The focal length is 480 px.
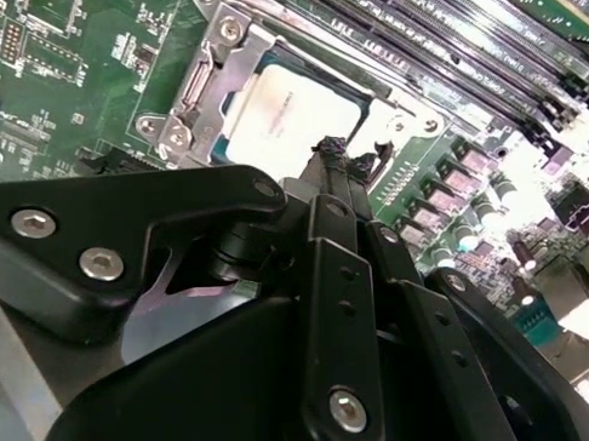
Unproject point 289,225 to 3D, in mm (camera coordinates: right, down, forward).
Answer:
(-1, 1, 114)

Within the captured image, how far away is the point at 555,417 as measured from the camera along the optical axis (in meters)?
0.088

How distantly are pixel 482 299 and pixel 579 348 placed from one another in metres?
0.135

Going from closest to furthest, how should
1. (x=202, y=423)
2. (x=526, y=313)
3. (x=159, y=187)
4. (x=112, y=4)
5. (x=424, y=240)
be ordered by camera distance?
(x=202, y=423)
(x=159, y=187)
(x=112, y=4)
(x=424, y=240)
(x=526, y=313)

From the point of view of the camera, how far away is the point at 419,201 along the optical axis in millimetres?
201

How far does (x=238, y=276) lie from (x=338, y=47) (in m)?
0.096

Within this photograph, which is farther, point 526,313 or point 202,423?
point 526,313

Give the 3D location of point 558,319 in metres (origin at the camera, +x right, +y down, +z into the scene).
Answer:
(0.112, 0.042, 0.203)

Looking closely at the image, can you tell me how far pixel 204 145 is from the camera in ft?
0.603

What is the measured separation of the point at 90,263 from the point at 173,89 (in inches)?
4.83

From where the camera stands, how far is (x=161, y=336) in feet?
0.656

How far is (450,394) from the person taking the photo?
0.074 meters

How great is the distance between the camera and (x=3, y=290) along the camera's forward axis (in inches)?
2.70

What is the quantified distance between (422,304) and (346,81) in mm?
99

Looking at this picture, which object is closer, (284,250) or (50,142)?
(284,250)

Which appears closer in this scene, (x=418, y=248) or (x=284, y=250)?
(x=284, y=250)

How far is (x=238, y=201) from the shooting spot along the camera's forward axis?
10.2cm

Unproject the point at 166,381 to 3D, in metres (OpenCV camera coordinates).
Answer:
(-0.017, 0.021, 0.064)

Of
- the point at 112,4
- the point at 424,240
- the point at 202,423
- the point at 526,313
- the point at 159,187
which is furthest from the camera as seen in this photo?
the point at 526,313

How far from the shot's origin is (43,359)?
0.066m

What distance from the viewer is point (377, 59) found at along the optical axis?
168 mm

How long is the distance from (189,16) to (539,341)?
215mm

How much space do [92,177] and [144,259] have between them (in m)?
0.021
